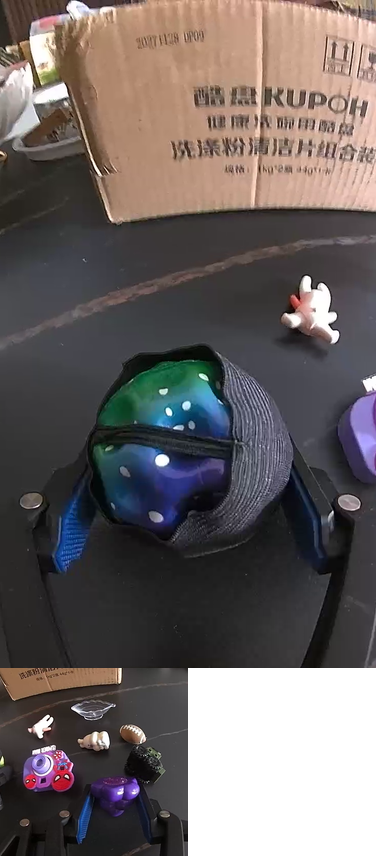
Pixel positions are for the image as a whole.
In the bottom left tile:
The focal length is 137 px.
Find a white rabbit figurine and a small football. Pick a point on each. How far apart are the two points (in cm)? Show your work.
White rabbit figurine: at (41, 727), depth ≈ 16.7 cm
Small football: at (132, 733), depth ≈ 14.8 cm
Difference across the image ≈ 12.1 cm
Depth difference = 16.7 - 14.8 = 1.9 cm
Total distance = √(difference across the image² + depth difference²) = √(12.1² + 1.9²) = 12.2 cm
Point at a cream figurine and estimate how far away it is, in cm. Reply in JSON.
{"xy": [95, 741], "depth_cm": 14.4}
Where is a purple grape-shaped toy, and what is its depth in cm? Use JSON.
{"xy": [115, 793], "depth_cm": 9.3}
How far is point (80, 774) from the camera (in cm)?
14.4
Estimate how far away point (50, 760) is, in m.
0.13
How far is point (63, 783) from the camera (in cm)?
11.8
